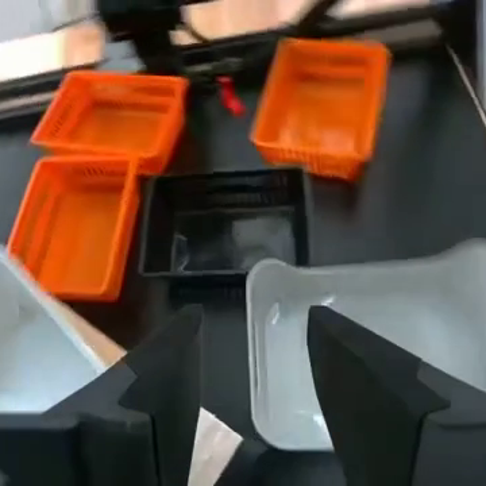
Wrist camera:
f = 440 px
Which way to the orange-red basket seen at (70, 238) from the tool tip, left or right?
left

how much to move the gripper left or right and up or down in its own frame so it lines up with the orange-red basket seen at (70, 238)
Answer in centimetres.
left 16.7 centimetres, down 9.4 centimetres

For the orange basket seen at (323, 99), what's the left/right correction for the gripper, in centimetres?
right 11.0 centimetres

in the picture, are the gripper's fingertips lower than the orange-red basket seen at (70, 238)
yes

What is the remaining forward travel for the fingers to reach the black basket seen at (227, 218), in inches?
13.5 inches

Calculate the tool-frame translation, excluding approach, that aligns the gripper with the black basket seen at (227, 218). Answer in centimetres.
left 0.1 centimetres, down 7.2 centimetres

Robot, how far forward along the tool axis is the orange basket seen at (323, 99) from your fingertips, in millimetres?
432 millimetres

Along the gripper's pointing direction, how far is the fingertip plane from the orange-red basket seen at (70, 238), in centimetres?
34.2 centimetres

